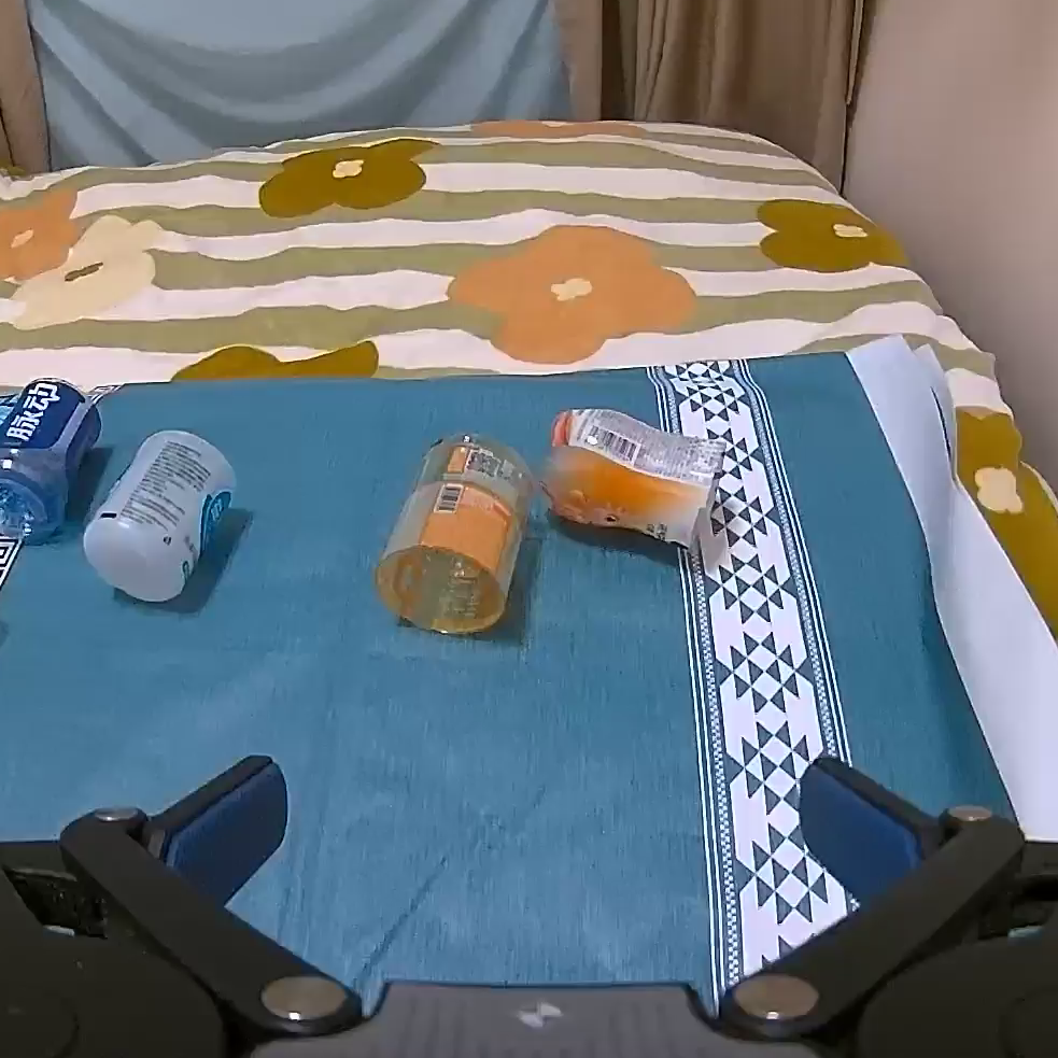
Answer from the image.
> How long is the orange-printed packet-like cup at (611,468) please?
3.2 in
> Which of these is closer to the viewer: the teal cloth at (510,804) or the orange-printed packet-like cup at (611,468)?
the teal cloth
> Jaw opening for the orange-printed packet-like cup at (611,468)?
2.0 in
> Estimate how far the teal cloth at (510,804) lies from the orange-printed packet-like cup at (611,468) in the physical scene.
6.4 in
